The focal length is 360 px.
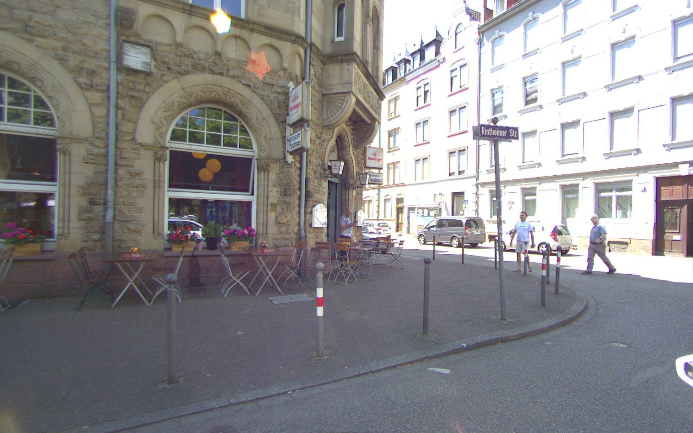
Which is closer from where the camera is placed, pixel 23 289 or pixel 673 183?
pixel 23 289

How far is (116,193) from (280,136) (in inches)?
131

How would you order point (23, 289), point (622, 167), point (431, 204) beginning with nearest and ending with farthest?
point (23, 289)
point (622, 167)
point (431, 204)

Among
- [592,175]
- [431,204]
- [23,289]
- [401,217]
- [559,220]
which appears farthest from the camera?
[401,217]

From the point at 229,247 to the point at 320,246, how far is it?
1967 millimetres

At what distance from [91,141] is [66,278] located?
7.55ft

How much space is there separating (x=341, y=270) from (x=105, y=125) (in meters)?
5.91

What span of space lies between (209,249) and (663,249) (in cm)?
2083

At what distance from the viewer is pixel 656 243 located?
57.7 ft

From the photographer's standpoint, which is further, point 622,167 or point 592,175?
point 592,175

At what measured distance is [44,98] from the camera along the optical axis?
19.6 feet

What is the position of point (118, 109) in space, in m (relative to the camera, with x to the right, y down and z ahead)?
(-4.16, -1.90, 6.42)

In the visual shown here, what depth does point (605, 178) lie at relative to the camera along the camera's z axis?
1935 centimetres

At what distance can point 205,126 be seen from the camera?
24.3ft

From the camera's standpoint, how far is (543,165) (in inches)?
884

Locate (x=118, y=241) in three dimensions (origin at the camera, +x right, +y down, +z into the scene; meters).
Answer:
(-4.18, 0.39, 6.43)

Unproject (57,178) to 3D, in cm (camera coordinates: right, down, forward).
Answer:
(-500, -67, 610)

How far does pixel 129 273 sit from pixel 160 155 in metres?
2.18

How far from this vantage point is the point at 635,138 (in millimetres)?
18181

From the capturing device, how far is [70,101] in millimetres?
6105

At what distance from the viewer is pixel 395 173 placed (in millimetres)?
36425

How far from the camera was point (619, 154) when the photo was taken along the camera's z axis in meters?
18.7

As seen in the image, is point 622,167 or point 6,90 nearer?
point 6,90
